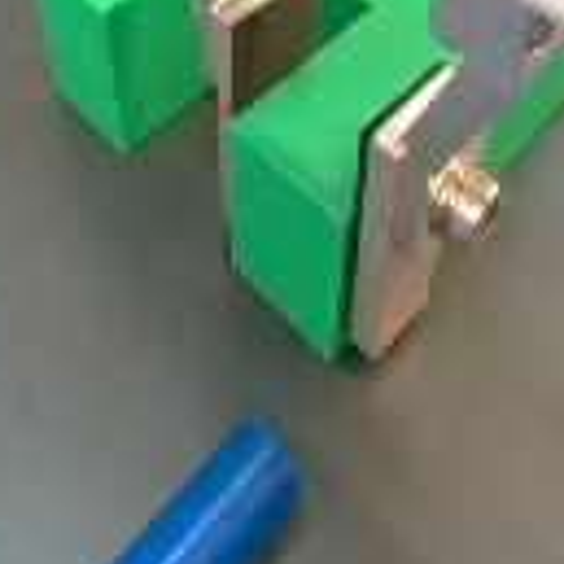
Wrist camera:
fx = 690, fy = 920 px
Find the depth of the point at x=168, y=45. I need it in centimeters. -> 17.7 cm
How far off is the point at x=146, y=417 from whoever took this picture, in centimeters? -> 13.5 cm
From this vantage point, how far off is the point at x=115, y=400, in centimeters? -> 13.7 cm
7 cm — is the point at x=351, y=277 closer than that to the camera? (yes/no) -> no
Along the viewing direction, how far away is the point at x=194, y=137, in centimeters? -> 18.0 cm
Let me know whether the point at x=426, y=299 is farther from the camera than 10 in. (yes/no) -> no
